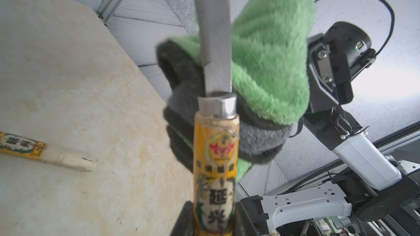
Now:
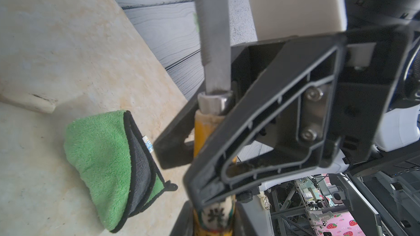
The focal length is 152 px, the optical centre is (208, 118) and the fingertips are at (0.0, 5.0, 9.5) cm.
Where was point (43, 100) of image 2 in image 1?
[88, 161]
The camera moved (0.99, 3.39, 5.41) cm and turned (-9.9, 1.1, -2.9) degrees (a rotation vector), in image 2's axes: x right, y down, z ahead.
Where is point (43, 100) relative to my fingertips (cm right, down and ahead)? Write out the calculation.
Match in image 1: (88, 161)
Lens distortion: small
Corrected for the turn = (88, 161) rotated by (9.9, -1.1, 2.9) degrees = (86, 128)
Disparity in x = 86 - 43 = 43 px
Pixels from centre = 86 - 208 = -122 px
Depth = (focal length * move right - pixels from centre * move ahead) / disparity = (152 * 0.99 - (-122) * 5.41) / 43 = (150.48 - (-660.02)) / 43 = 810.5 / 43 = 18.8 cm
Right of the camera: about -20.5 cm
Down from the camera: about -2.1 cm
From the fingertips = (right, down, depth) - fingertips = (-20.5, -2.1, 18.8) - (0.0, 5.0, 9.5) = (-20.5, -7.1, 9.3) cm
Between the fingers? no
